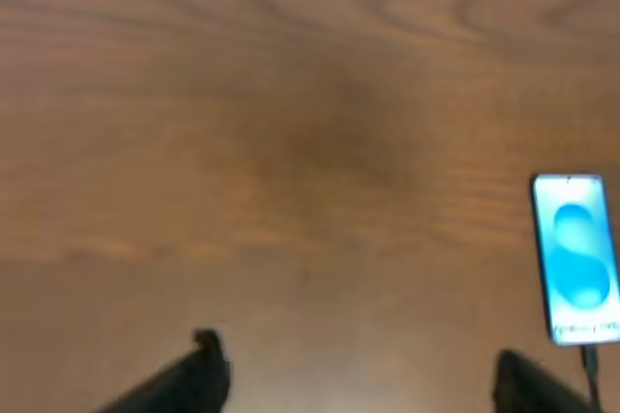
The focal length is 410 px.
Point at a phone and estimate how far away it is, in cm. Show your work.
Position in the image: (586, 319)
Endpoints: (568, 175), (589, 343)
Apparent size = √((589 − 568)² + (343 − 175)²) = 169 px
True size ≈ 16.0 cm
Distance = focal length × true size / apparent size = 410 × 16.0 / 169 = 38.8 cm
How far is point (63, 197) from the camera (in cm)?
32.8
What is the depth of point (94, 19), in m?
0.363
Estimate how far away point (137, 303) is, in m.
0.321
